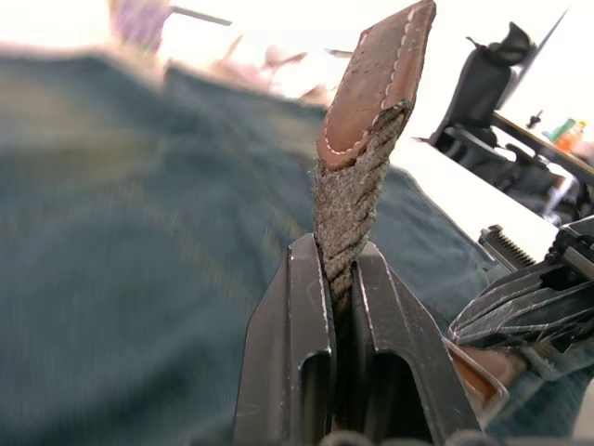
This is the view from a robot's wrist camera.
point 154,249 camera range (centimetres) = 22.0
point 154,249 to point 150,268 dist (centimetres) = 1.6
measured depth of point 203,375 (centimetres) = 17.1
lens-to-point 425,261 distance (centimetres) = 34.7
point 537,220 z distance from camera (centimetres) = 64.2
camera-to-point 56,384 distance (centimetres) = 14.3
